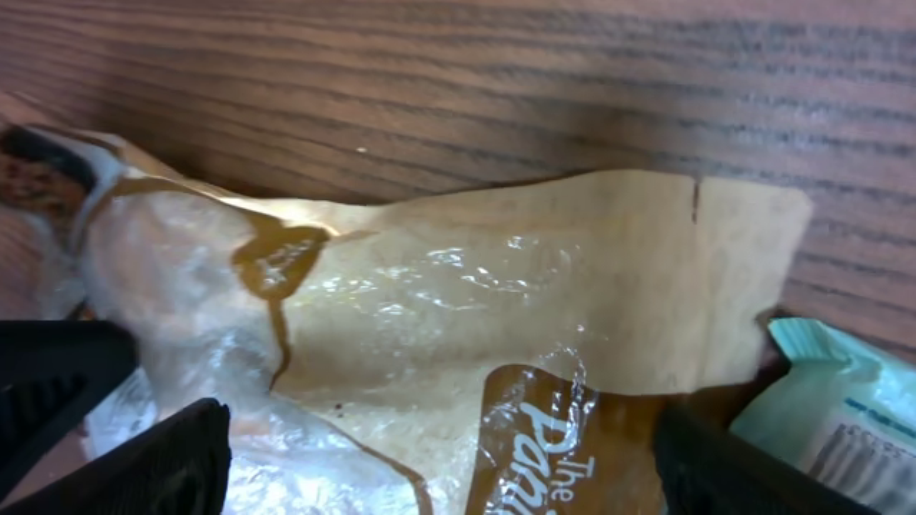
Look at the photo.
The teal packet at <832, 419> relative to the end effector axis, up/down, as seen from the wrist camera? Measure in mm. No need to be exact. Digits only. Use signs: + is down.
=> -8
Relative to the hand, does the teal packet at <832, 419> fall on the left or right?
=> right
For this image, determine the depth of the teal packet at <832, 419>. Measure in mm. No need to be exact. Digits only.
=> 86
